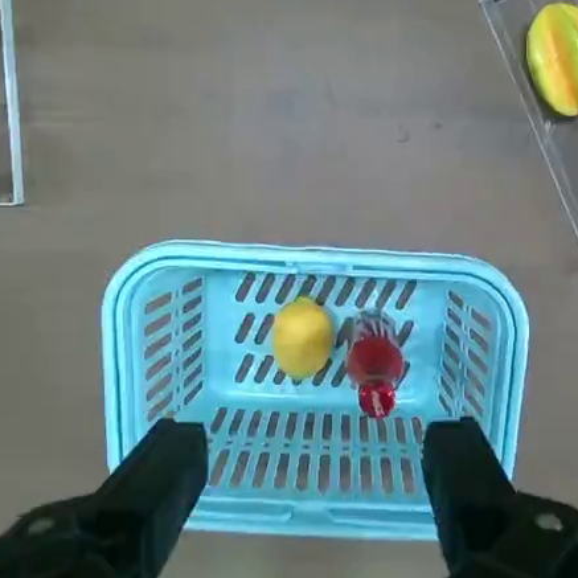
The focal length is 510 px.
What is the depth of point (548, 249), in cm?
55.2
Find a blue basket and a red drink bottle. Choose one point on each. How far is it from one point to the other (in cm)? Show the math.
Blue basket: pixel (136, 341), depth ≈ 39.9 cm
Red drink bottle: pixel (374, 360), depth ≈ 42.8 cm
Difference in the image plane ≈ 18.9 cm
Depth difference = 42.8 − 39.9 = 2.9 cm
Straight-line distance = √(difference in the image plane² + depth difference²) = √(18.9² + 2.9²) = 19.1 cm
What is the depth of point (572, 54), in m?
0.457
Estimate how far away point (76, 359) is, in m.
0.574
